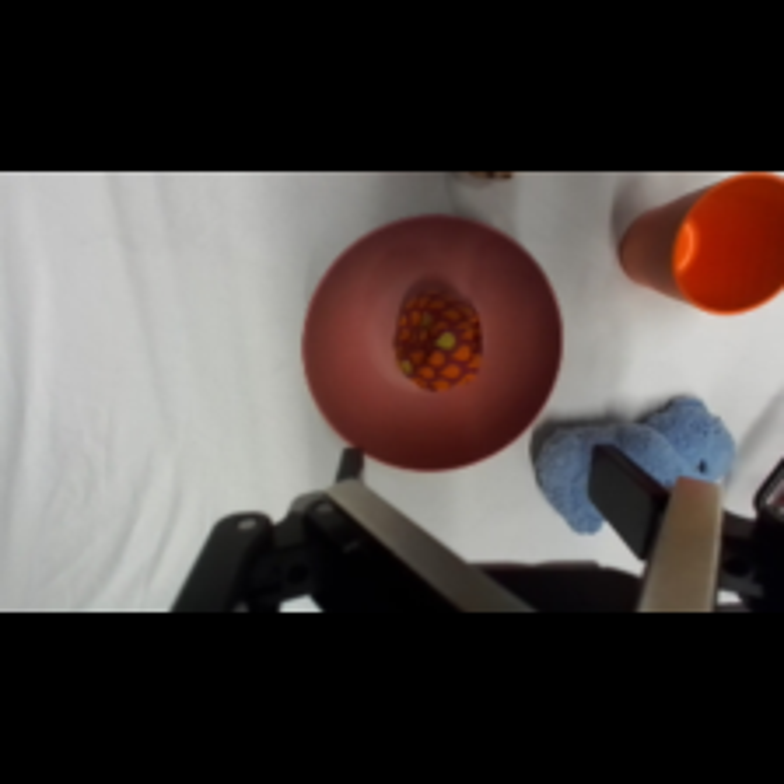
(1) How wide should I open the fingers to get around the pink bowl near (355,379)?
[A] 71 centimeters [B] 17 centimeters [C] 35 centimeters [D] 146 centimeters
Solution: B
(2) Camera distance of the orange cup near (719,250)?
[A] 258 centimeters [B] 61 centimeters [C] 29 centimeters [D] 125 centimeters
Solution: C
